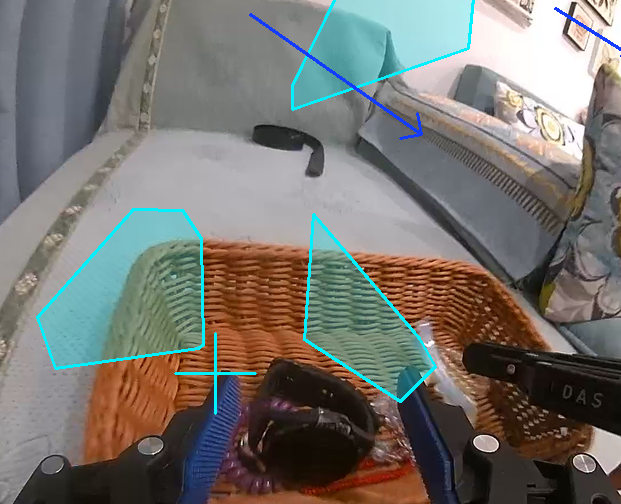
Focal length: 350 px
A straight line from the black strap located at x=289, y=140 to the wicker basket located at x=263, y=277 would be 695mm long.
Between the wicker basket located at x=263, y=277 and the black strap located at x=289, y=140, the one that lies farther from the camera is the black strap.
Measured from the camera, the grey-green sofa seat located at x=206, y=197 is 472mm away.
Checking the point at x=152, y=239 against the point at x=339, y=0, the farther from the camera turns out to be the point at x=339, y=0.
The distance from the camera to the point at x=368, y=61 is 972mm.
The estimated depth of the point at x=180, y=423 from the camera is 82mm.
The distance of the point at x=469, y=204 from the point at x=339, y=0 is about 885mm.
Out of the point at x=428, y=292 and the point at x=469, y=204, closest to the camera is the point at x=428, y=292.
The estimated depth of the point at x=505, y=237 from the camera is 510mm.
